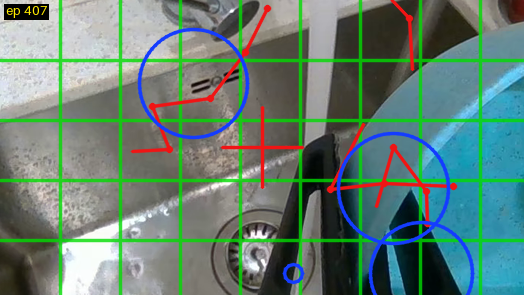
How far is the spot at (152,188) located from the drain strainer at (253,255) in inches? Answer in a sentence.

It's about 5.3 in.

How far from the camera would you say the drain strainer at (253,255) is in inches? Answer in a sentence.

The camera is 21.8 in from the drain strainer at (253,255).

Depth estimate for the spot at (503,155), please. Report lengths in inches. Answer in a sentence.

I'd estimate 5.8 in.

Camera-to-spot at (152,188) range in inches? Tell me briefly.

Approximately 21.0 in.

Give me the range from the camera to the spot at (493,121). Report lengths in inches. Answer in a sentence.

It's about 5.7 in away.

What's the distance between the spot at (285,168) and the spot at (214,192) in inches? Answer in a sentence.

I'd say 3.6 in.

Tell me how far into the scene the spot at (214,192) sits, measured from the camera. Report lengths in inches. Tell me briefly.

Approximately 23.1 in.

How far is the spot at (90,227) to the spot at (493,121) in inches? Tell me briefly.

Around 19.0 in.

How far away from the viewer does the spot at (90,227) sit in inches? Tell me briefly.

Estimated at 21.3 in.

